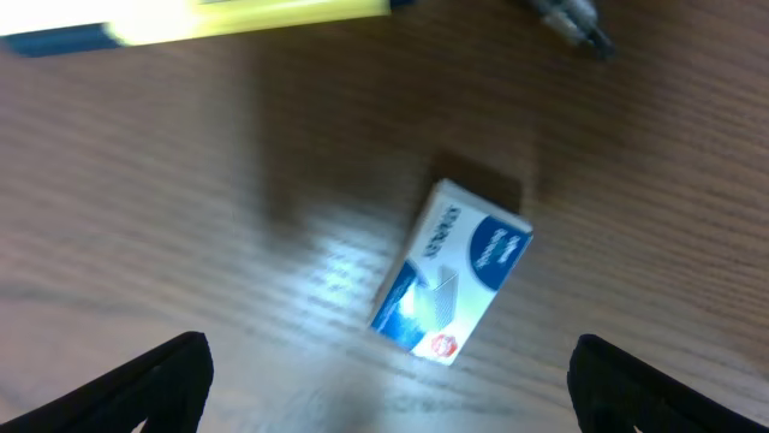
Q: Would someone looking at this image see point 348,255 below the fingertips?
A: no
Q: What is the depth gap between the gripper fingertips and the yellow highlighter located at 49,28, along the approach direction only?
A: 44 mm
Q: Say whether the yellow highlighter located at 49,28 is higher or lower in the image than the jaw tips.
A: higher
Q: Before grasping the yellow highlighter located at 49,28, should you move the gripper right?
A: no
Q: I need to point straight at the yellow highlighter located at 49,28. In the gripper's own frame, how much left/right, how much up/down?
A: left by 89 mm, then up by 72 mm
